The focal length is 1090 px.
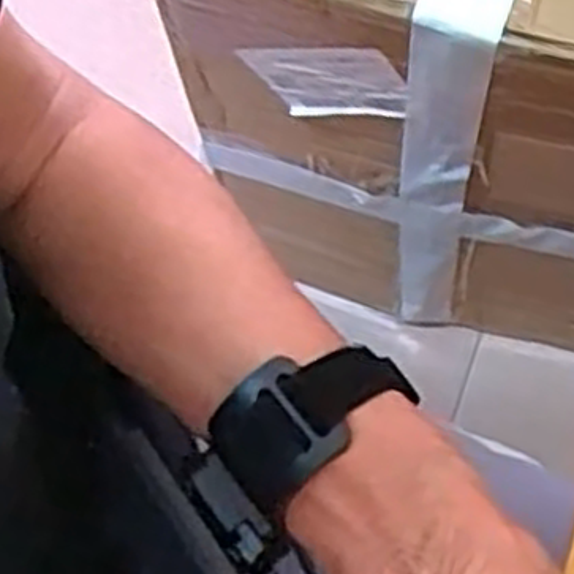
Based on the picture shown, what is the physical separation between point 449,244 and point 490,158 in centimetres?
14.2

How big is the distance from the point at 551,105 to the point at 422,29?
89 mm

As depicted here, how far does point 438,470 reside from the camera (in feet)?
1.03

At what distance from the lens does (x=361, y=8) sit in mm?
521

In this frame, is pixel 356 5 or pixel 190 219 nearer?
pixel 190 219

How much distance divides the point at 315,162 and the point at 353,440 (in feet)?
1.36

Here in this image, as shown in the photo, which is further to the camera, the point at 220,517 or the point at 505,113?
the point at 505,113

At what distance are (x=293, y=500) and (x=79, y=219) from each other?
4.51 inches

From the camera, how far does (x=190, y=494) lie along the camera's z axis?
1.152 feet

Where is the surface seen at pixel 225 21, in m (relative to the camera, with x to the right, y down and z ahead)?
(-0.034, -0.143, 0.580)

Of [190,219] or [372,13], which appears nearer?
[190,219]

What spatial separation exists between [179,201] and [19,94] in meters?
0.06

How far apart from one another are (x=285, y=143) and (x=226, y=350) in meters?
0.37

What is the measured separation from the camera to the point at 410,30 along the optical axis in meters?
0.52

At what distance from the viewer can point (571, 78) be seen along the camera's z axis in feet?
1.72

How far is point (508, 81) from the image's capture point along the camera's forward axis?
0.54 metres

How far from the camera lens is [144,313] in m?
0.36

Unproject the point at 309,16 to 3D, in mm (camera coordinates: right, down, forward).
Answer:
(10, -138, 546)

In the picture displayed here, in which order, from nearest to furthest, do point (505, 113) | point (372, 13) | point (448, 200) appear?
1. point (372, 13)
2. point (505, 113)
3. point (448, 200)

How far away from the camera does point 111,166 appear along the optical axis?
0.37m

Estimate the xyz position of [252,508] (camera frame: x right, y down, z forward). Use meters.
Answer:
(-0.010, 0.066, 0.345)

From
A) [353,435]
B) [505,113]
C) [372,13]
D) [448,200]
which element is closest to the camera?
[353,435]

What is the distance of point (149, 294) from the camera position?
360 mm
